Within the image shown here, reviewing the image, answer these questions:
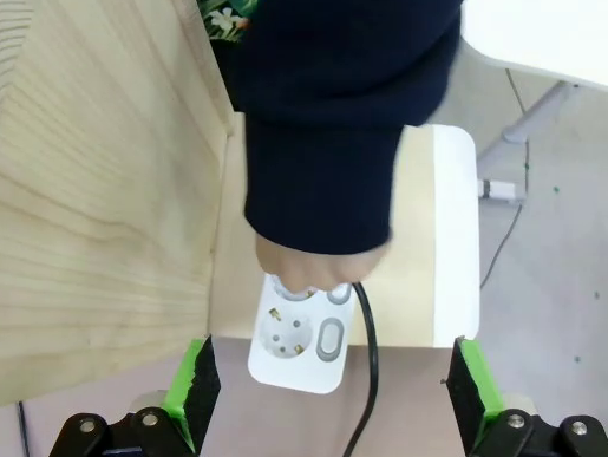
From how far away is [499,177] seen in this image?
1357 millimetres

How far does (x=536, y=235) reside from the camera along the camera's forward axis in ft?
4.32

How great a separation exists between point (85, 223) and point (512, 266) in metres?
1.40

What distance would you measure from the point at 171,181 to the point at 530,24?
0.51 metres

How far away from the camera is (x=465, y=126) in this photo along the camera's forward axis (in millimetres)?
1392

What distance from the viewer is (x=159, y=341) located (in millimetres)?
223

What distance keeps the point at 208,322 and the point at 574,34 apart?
59.2cm

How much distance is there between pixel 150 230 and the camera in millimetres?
203

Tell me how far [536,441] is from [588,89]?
187.3 cm

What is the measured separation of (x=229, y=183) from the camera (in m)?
0.36

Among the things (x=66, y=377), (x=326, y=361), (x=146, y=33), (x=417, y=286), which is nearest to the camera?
(x=66, y=377)

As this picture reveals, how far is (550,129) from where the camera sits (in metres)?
1.40

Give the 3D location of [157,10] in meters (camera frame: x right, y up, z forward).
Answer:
(-0.067, 0.100, 0.171)

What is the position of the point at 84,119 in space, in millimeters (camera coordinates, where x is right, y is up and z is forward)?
(-74, 36, 128)

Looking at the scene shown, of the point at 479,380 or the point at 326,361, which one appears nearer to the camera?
the point at 479,380

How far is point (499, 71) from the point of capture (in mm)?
1441

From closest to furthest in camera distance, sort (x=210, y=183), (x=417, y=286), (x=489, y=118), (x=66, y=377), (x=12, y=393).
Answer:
(x=12, y=393)
(x=66, y=377)
(x=210, y=183)
(x=417, y=286)
(x=489, y=118)

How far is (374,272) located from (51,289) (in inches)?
10.65

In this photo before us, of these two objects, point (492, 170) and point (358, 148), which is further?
point (492, 170)

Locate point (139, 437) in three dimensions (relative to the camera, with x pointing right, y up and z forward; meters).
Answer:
(-0.038, -0.048, 0.086)

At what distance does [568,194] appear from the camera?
134.7cm

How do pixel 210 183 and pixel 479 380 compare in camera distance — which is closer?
pixel 479 380

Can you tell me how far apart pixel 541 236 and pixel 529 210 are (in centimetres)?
9.9
